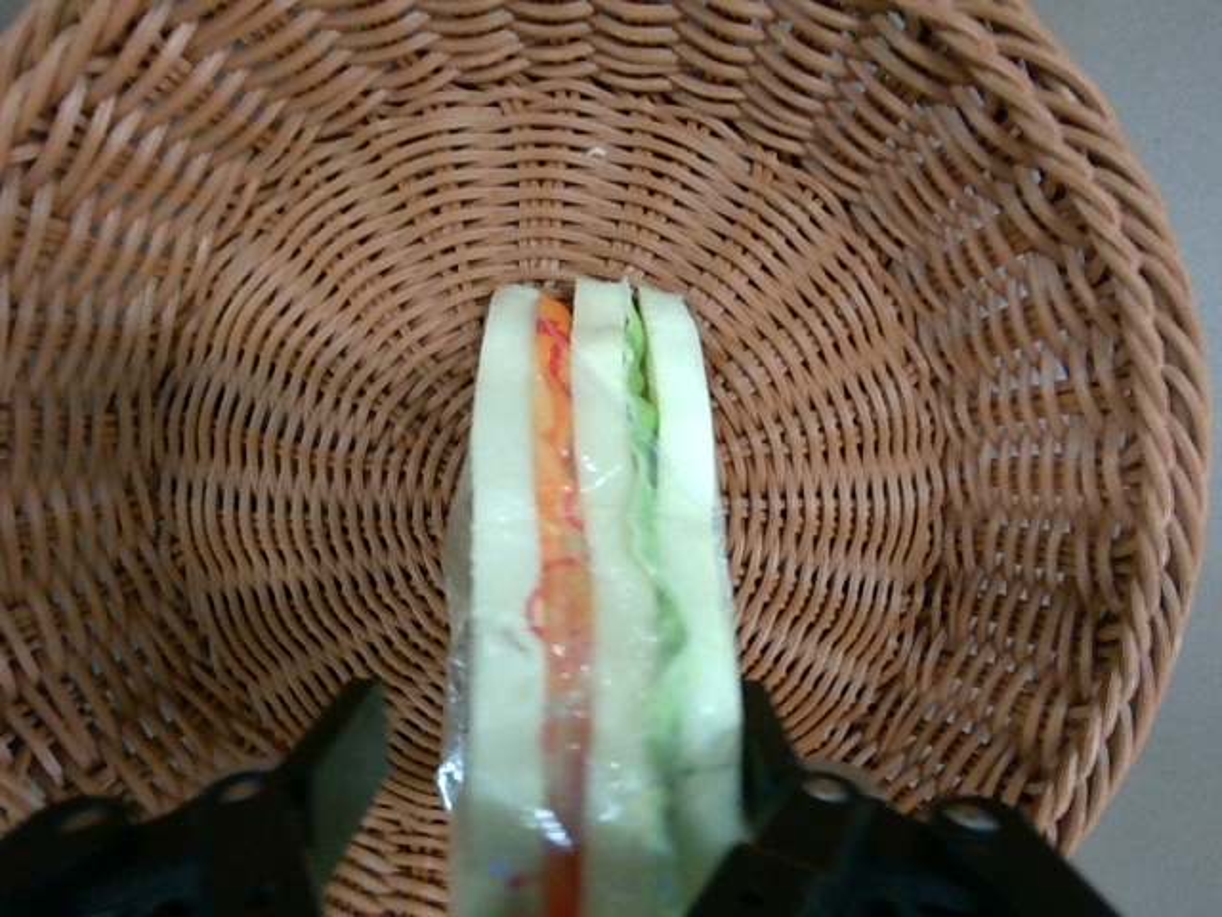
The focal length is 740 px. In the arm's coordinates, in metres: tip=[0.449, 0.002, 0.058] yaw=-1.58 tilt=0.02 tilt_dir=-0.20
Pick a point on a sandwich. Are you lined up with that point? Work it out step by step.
Sandwich: at (592, 650)
Going straight down, the gripper lands at: (561, 705)
Offset right in the picture ≈ 0.008 m
Offset up in the picture ≈ 0.022 m
Picture right, in the arm's axes = (cos(yaw), sin(yaw)) = (cos(-1.58), sin(-1.58)) = (-0.009, -1.000)
Picture up, in the arm's axes = (-sin(yaw), cos(yaw)) = (1.000, -0.009)
Move = offset right · picture right + offset up · picture up = 0.008 · (-0.009, -1.000) + 0.022 · (1.000, -0.009) = (0.022, -0.008) m
New position = tip + move = (0.449, 0.002) + (0.022, -0.008) = (0.471, -0.006) m
Length of the move = √(0.022² + (-0.008)²) = 0.023 m
Lined up (within 0.02 m)? 0.023 ≥ 0.02, so no
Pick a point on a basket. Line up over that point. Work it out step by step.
Basket: at (919, 381)
Going straight down, the gripper lands at: (561, 705)
Offset right in the picture ≈ 0.095 m
Offset up in the picture ≈ 0.070 m
Picture right, in the arm's axes = (cos(yaw), sin(yaw)) = (cos(-1.58), sin(-1.58)) = (-0.009, -1.000)
Picture up, in the arm's axes = (-sin(yaw), cos(yaw)) = (1.000, -0.009)
Move = offset right · picture right + offset up · picture up = 0.095 · (-0.009, -1.000) + 0.070 · (1.000, -0.009) = (0.069, -0.096) m
New position = tip + move = (0.449, 0.002) + (0.069, -0.096) = (0.518, -0.094) m
Length of the move = √(0.069² + (-0.096)²) = 0.118 m
Lined up before the move (within 0.02 m)? 0.118 ≥ 0.02, so no
